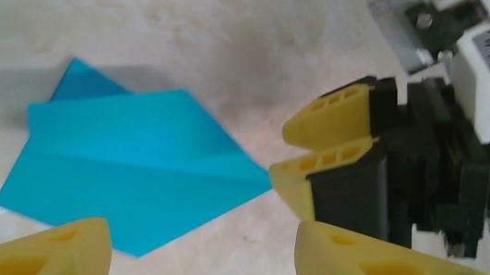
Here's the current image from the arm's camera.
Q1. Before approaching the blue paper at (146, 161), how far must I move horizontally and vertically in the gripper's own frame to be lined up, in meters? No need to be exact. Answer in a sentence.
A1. To line the gripper up with the blue paper at (146, 161) in its own frame, it should move 0.04 meters to the left and 0.07 meters down.

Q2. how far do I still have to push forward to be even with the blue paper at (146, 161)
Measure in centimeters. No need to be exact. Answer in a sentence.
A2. To be level with the blue paper at (146, 161), the gripper must still advance 13 centimeters.

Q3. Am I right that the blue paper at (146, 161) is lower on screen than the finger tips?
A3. No.

